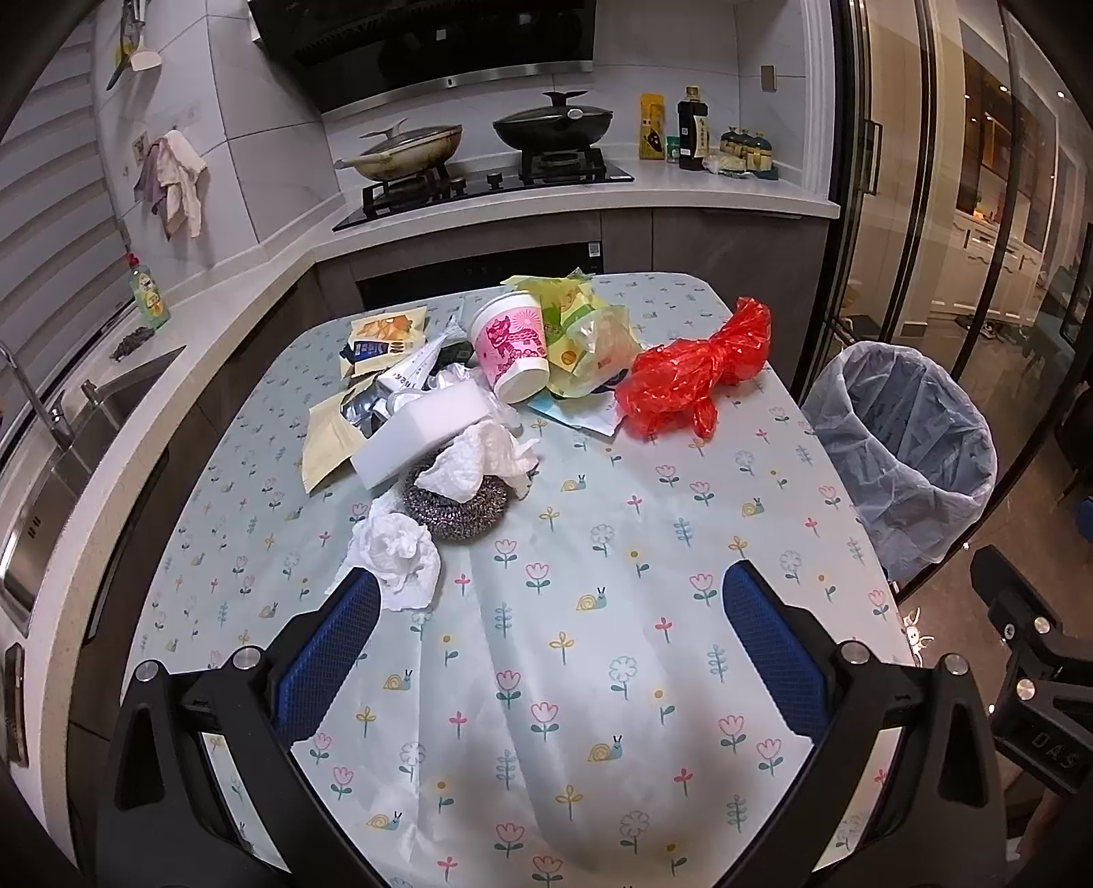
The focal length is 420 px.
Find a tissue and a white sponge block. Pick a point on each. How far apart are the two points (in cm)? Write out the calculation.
Tissue: pixel (487, 448), depth ≈ 28.5 cm
White sponge block: pixel (430, 421), depth ≈ 26.7 cm
Gap across the image ≈ 3.9 cm
Depth gap = 28.5 - 26.7 = 1.8 cm
Distance = √(gap across the image² + depth gap²) = √(3.9² + 1.8²) = 4.3 cm
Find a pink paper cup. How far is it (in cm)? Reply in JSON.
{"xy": [506, 328], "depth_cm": 36.7}
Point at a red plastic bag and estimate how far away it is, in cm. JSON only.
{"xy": [666, 390], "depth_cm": 32.5}
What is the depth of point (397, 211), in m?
0.873
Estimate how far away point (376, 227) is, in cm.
81.3
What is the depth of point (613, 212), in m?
0.832
